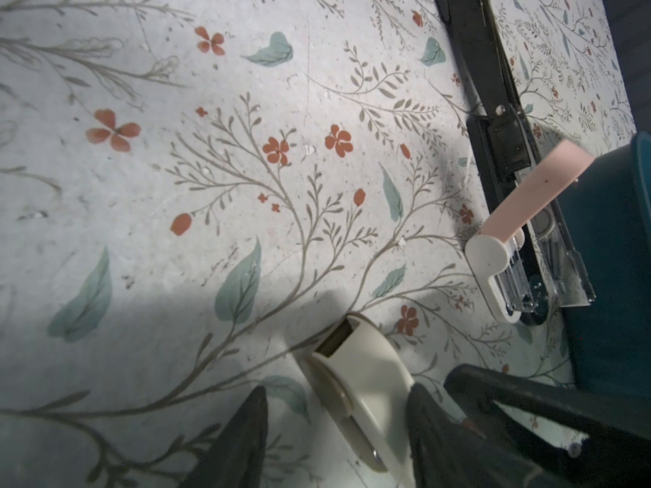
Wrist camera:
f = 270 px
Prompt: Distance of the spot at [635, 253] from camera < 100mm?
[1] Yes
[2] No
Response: 2

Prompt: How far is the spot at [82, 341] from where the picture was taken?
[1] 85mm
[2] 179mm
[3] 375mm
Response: 1

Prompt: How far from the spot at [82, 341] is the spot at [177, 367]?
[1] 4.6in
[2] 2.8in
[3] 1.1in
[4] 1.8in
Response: 3

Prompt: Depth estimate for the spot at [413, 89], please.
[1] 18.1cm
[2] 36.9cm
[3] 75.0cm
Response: 1

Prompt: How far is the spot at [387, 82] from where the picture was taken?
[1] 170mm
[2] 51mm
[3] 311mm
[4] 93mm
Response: 1

